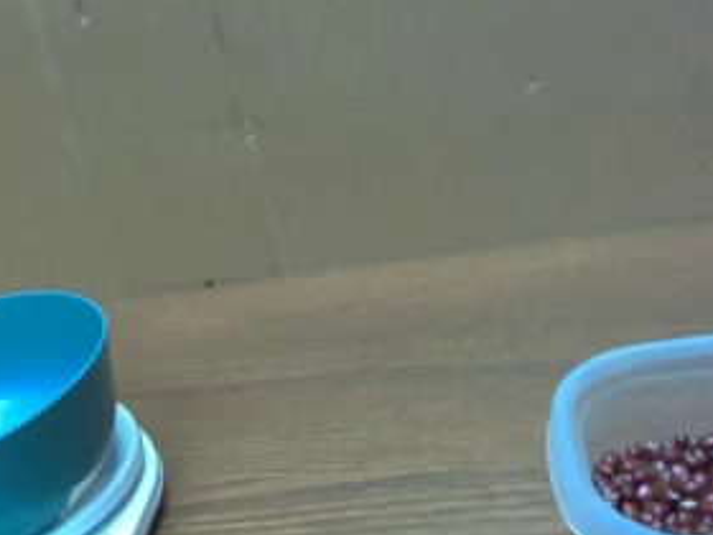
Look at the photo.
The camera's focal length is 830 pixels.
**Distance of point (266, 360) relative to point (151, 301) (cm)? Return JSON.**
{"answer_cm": 16.6}

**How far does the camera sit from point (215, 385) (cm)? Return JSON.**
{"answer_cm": 51.2}

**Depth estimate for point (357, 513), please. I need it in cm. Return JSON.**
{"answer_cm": 38.4}

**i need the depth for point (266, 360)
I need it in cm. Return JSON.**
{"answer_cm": 52.9}

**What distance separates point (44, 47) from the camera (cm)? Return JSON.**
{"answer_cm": 58.4}

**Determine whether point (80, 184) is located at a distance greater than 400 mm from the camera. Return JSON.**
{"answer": true}

